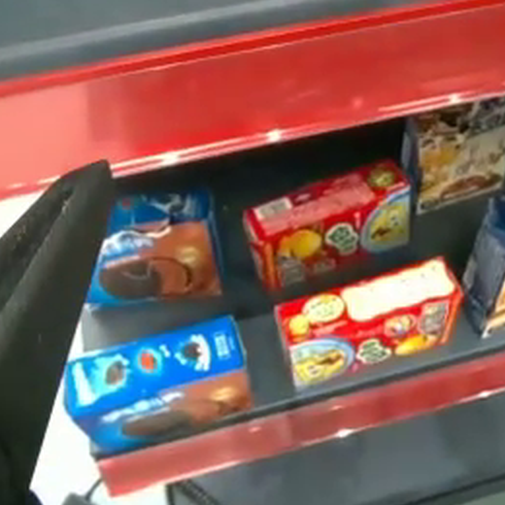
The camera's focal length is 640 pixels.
Measure longest side of the orange box seen at [383, 317]. A rough figure will do. Don't use digits. Fifteen centimetres.
